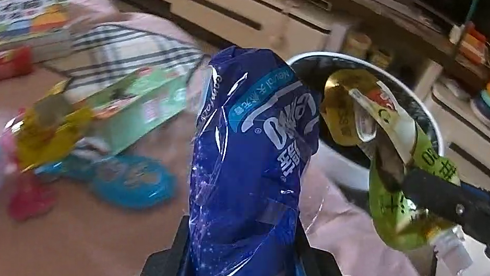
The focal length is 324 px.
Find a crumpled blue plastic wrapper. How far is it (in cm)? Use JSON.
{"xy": [251, 171], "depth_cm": 10.7}
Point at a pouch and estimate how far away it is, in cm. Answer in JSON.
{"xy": [387, 215], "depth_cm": 16.4}
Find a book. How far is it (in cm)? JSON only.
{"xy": [11, 25], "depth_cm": 30.0}
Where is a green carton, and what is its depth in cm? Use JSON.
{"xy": [142, 109], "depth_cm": 24.6}
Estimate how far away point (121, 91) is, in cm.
25.6
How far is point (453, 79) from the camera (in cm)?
98.3
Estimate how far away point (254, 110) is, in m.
0.12
